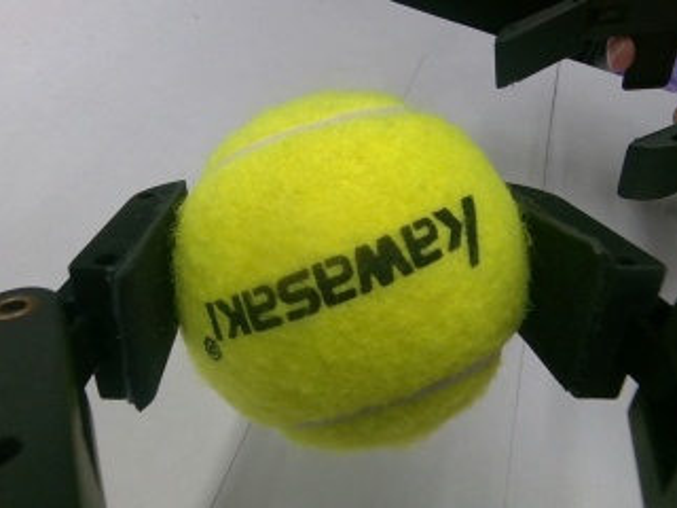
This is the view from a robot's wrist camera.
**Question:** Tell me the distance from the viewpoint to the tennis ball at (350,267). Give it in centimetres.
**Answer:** Roughly 6 cm.

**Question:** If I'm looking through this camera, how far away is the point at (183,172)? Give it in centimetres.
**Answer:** Its depth is about 22 cm.

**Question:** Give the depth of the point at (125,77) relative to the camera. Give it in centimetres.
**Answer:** Looks like 25 cm.

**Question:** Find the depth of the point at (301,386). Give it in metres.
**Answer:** Looks like 0.06 m.

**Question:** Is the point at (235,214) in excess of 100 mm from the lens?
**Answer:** No.

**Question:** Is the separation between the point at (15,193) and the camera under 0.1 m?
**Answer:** No.

